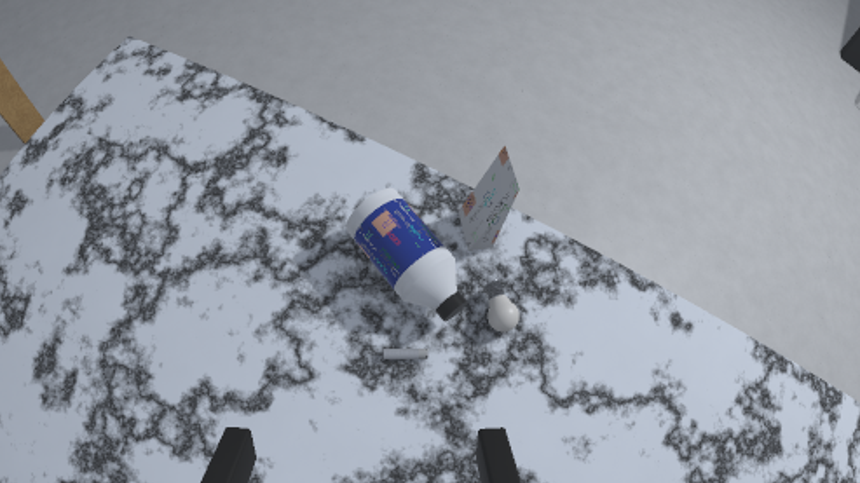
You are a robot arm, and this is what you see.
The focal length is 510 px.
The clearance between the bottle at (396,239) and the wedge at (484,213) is 3.7 cm.
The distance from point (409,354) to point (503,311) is 10.1 cm.
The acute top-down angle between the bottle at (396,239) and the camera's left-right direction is 51°.
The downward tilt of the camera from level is 64°.
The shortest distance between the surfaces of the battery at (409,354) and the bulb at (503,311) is 6.7 cm.
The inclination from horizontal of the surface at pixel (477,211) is 77°.
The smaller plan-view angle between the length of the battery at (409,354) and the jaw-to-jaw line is 0°.
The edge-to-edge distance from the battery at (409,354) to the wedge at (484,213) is 11.9 cm.
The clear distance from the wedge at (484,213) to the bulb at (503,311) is 4.5 cm.
